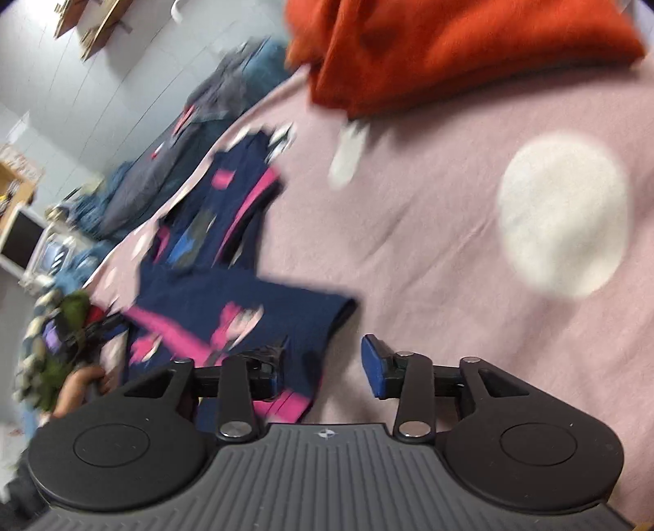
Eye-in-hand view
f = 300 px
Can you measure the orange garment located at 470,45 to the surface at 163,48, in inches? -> 73.6 inches
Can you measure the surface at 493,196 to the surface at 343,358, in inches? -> 4.8 inches
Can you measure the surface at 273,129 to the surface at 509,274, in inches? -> 16.5 inches
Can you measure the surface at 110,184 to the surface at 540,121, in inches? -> 108.4 inches
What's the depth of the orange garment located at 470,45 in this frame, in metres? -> 0.107 metres
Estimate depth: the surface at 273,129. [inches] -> 16.9 inches
